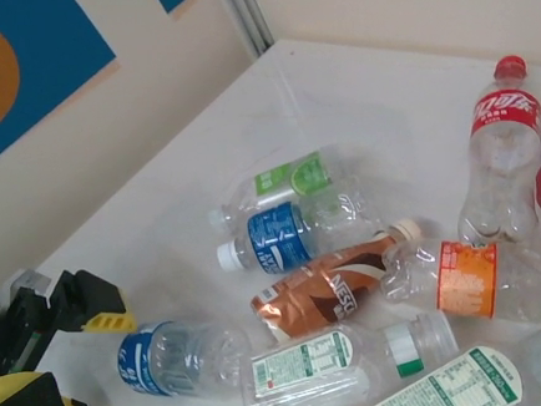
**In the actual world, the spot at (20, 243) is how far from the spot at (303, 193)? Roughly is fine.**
463 millimetres

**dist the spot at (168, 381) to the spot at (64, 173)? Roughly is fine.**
428 millimetres

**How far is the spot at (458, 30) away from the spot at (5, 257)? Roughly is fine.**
686 millimetres

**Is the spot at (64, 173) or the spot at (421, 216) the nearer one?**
the spot at (421, 216)

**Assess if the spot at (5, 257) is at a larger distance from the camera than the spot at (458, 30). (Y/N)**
Y

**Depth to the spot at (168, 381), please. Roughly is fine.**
429 millimetres

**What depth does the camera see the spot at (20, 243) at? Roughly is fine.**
725 millimetres

